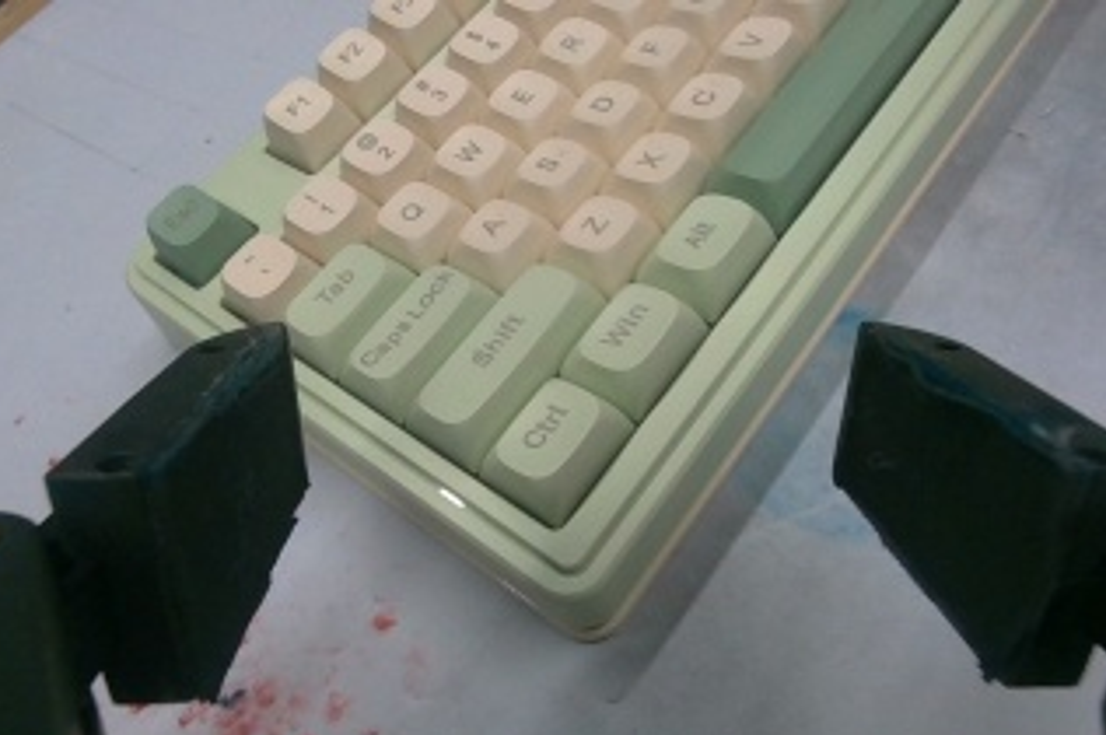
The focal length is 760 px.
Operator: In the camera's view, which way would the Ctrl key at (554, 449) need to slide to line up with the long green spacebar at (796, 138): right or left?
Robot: right
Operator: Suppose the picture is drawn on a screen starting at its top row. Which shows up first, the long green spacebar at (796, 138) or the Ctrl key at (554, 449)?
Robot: the long green spacebar
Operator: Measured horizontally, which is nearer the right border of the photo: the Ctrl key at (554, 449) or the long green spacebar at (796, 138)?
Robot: the long green spacebar
